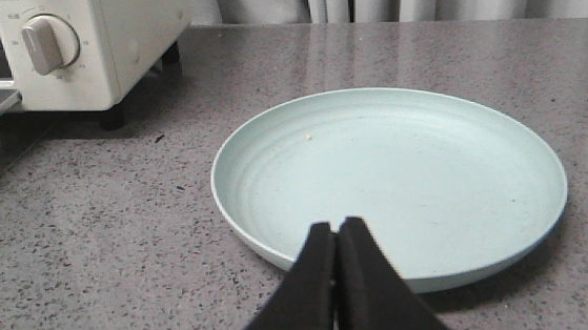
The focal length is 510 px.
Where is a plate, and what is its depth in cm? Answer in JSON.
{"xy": [457, 189], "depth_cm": 31.3}
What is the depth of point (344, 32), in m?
0.616
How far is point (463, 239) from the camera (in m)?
0.273
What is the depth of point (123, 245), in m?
0.279
